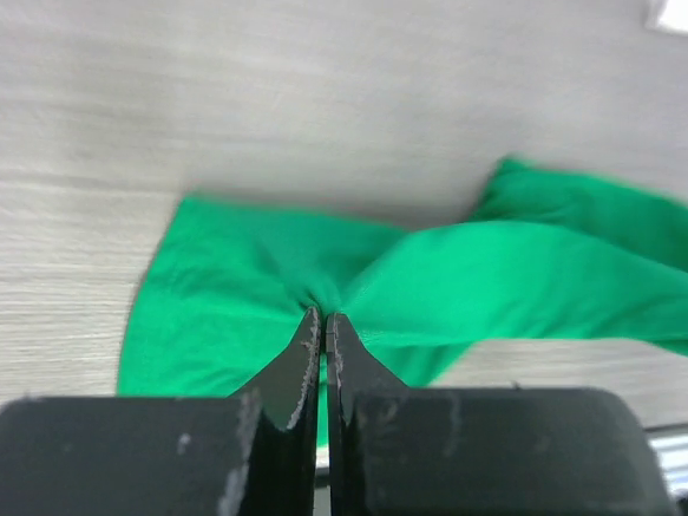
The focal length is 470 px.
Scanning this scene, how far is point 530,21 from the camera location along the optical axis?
0.441m

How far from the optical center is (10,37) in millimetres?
294

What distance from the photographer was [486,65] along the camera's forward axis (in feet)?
1.403

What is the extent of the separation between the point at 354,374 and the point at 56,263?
303 millimetres

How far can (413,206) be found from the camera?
1.362 feet

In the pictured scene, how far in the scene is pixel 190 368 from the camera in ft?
1.155

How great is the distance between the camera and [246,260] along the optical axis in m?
0.353

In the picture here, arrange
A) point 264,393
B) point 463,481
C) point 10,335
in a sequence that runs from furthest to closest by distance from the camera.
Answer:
point 10,335 → point 264,393 → point 463,481

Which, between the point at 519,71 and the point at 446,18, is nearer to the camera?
the point at 446,18

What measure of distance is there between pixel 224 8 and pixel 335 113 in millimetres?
112

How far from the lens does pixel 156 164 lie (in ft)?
1.096

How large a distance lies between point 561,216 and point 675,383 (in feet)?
1.063

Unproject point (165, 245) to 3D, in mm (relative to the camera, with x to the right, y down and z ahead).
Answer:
(-132, -9, 340)

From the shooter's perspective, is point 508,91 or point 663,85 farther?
point 663,85

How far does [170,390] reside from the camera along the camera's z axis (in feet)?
1.147

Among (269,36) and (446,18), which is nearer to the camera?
(269,36)

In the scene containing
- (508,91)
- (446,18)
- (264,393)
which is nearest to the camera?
(264,393)

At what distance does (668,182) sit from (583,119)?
0.494ft

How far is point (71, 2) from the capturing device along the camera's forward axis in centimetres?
30.5

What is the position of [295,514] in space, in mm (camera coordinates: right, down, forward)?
(-7, 36, 64)

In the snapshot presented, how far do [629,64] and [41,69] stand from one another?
543 millimetres

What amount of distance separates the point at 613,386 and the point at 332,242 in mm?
398

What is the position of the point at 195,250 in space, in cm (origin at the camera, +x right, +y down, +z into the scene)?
(-11.1, -0.5, 34.4)
